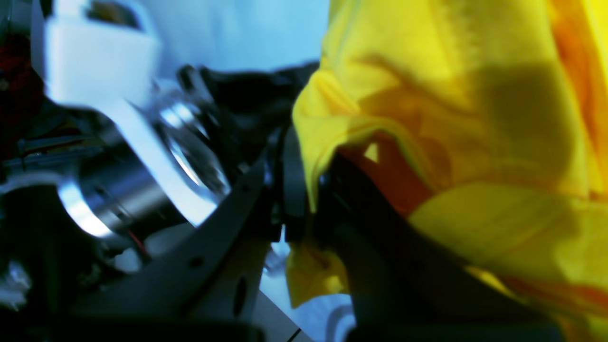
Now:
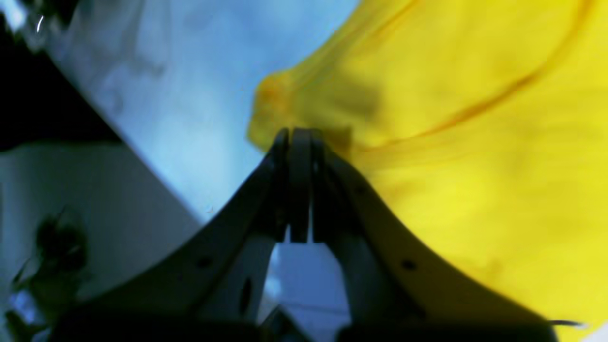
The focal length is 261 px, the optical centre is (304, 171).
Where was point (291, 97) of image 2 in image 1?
hidden
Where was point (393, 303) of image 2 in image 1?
on the gripper
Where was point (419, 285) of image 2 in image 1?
on the gripper
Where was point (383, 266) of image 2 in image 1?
on the gripper
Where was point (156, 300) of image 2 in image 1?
on the gripper
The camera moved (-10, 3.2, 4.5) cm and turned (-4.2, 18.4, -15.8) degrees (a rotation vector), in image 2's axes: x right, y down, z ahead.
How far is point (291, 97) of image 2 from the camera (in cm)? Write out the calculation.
Match in image 1: hidden, so can't triangulate
Depth by eye ≈ 18.2 cm
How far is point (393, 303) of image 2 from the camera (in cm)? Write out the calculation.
Match in image 1: it moves with the camera, so can't triangulate
Depth by eye ≈ 5.5 cm
